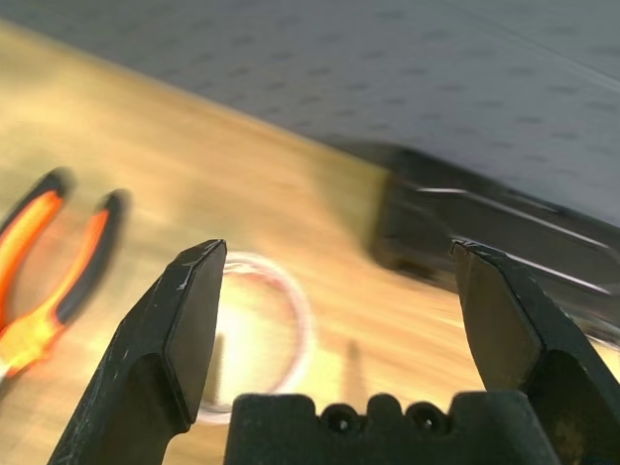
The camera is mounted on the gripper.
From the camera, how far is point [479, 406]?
It's about 6.0 cm away.

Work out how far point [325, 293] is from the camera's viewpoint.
24.2 cm from the camera.

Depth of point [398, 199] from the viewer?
Looks like 23.8 cm.

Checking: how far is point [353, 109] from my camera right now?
It's about 24.0 cm away.

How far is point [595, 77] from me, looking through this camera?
It's about 18.5 cm away.

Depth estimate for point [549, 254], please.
Roughly 24.5 cm.

